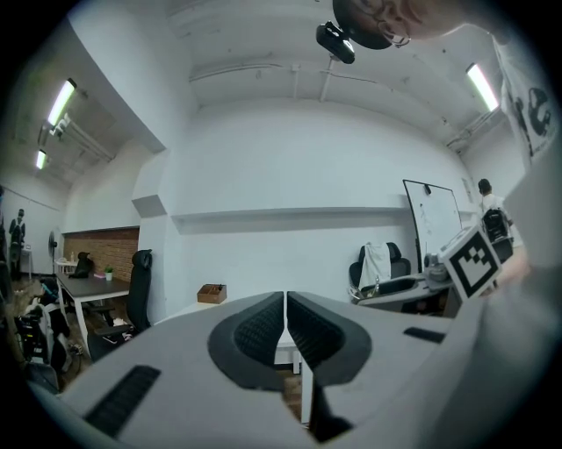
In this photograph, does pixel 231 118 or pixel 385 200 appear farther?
pixel 231 118

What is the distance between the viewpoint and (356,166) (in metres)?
1.089

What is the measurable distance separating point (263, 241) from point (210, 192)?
61.4 centimetres

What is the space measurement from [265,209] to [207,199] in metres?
0.497

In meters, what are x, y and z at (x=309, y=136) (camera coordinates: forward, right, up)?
(1.160, 0.273, 0.870)

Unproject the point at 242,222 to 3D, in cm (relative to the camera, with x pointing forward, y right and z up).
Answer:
(113.0, -34.3, 1.4)

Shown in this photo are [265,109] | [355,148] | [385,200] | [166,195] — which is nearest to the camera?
[166,195]

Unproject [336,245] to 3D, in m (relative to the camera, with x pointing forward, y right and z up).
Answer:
(1.089, 0.473, -0.192)

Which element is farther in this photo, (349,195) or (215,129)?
(215,129)

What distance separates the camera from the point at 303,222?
3.720 ft

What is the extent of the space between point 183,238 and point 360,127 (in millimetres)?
2269

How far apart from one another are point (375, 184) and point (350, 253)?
0.680 m

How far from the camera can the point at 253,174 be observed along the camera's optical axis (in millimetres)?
1054

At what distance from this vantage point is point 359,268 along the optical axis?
0.974 metres

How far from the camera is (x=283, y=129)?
1180 mm

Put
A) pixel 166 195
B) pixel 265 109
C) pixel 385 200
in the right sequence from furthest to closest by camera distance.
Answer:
pixel 265 109 → pixel 385 200 → pixel 166 195

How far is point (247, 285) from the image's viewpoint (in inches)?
39.82

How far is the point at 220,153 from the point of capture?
1107mm

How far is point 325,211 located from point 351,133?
3.198ft

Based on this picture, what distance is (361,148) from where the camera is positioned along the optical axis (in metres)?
1.144

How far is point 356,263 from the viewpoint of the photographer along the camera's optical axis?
1.017 meters

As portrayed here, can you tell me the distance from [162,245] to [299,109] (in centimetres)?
199.9

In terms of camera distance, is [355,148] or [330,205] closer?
[330,205]
